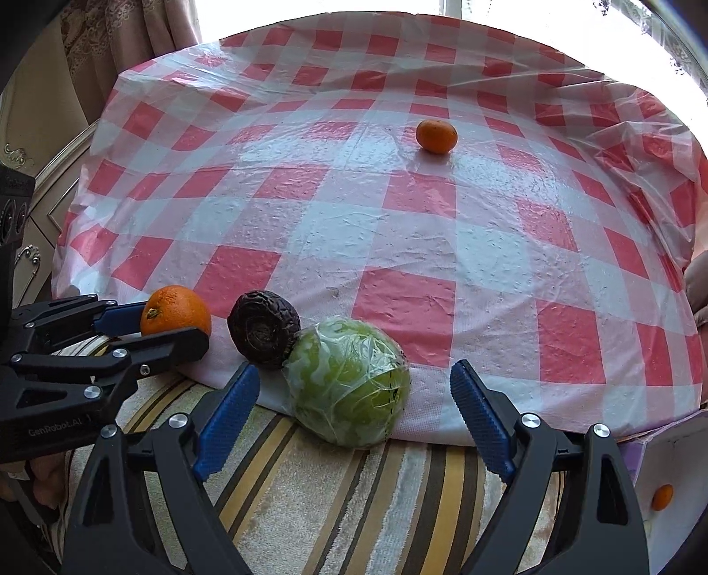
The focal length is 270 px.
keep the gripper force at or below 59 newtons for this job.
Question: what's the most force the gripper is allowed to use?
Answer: the gripper can use up to 59 newtons.

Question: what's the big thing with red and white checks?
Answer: it's a shiny plastic sheet, like a tablecloth.

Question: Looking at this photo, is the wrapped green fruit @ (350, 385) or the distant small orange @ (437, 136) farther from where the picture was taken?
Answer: The distant small orange

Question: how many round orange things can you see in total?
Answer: there are three round orange things.

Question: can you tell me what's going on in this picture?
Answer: black gripper jaws with blue pads are near a plastic-wrapped green round item, a dark wrinkled one and some orange fruit, with a checked plastic sheet and striped fabric underneath.

